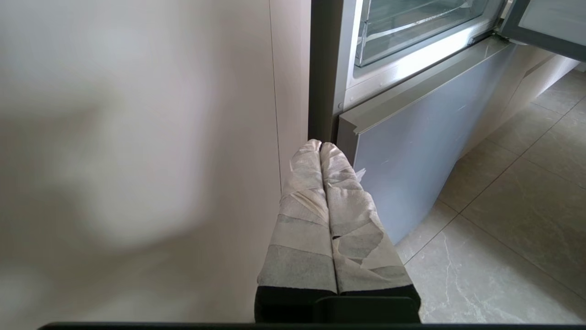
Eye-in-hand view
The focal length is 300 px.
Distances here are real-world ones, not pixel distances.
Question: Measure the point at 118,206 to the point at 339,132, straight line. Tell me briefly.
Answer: Around 0.363 m.

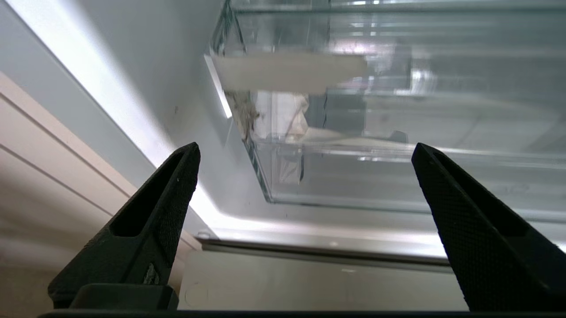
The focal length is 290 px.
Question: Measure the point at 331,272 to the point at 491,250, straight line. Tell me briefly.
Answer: Around 0.194 m.

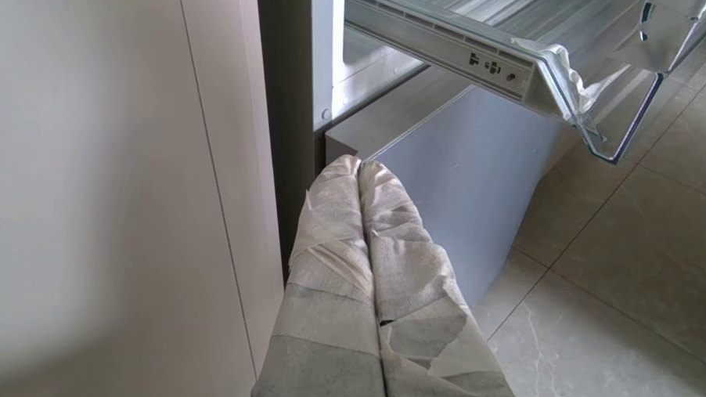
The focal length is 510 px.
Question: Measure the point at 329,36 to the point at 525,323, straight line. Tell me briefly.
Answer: Around 1.042 m.

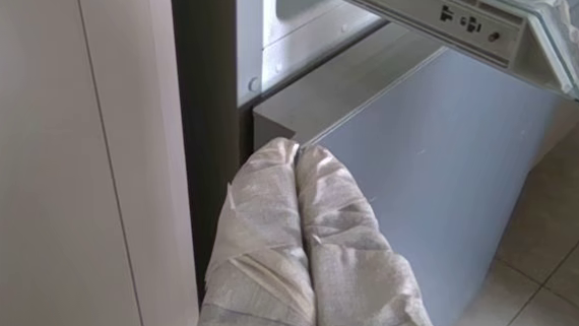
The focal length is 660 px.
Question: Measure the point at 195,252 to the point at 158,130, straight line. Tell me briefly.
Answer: Around 0.166 m.

